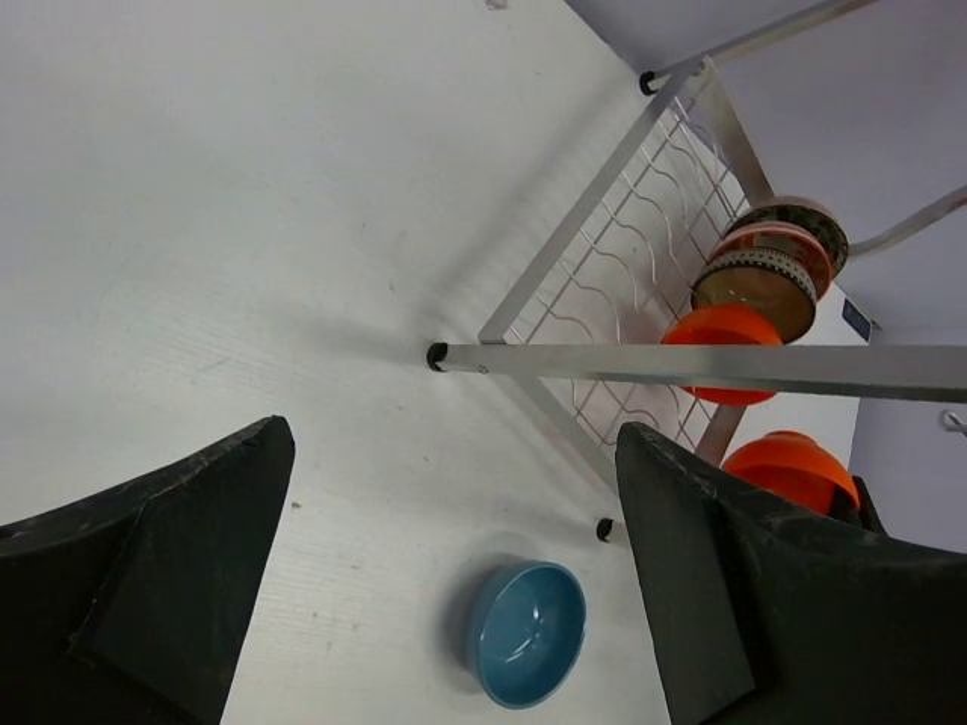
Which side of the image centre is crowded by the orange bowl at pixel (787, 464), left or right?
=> Right
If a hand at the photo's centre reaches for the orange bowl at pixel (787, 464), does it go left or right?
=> Right
